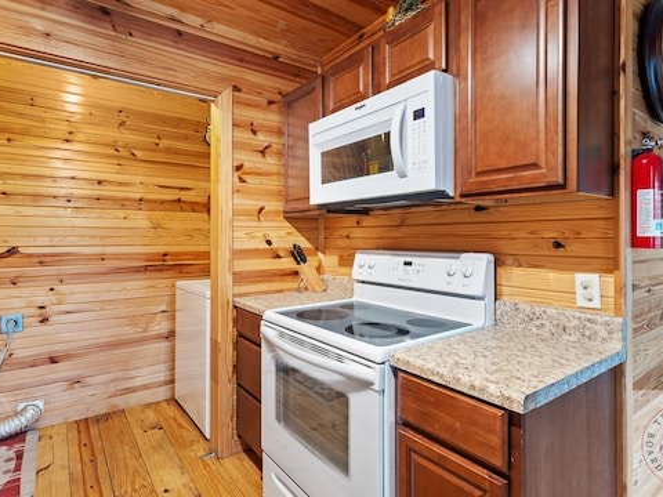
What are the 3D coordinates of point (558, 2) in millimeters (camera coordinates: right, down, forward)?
(615, -671, 1107)

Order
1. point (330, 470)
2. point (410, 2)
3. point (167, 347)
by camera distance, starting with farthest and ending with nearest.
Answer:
point (167, 347) → point (410, 2) → point (330, 470)

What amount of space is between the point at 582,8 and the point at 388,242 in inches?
47.0

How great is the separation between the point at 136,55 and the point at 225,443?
1986 millimetres

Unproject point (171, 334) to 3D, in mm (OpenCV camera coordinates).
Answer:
(-1158, 624, 2771)

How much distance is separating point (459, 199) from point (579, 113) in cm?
42

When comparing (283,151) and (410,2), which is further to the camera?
(283,151)

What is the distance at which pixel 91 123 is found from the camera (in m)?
2.46

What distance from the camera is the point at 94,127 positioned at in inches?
97.2

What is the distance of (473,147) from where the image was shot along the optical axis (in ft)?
4.33

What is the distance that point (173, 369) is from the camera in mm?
2763

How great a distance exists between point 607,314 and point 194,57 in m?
2.06

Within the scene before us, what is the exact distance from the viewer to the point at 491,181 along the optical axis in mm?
1278

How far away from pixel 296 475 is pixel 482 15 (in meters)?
1.74

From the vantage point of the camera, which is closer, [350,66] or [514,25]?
[514,25]

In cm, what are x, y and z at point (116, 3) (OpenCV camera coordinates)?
(-98, -112, 173)

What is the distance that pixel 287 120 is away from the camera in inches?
87.2

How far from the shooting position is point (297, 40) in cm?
226

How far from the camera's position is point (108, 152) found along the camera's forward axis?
2519mm

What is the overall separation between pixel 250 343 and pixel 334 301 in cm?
47

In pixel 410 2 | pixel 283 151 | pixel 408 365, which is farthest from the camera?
pixel 283 151

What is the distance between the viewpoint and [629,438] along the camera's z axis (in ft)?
4.15

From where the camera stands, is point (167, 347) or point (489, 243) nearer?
point (489, 243)
